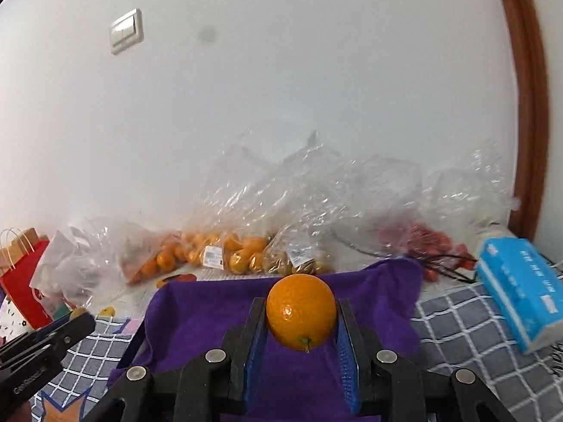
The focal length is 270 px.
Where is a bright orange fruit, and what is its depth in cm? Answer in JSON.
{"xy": [301, 310], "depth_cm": 10.1}
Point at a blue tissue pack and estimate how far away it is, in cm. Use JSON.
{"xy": [526, 292], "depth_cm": 21.0}
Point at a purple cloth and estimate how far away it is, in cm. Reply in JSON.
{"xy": [193, 325], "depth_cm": 34.2}
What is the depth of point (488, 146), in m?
0.346
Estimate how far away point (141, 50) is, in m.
0.355
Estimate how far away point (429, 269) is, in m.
0.350
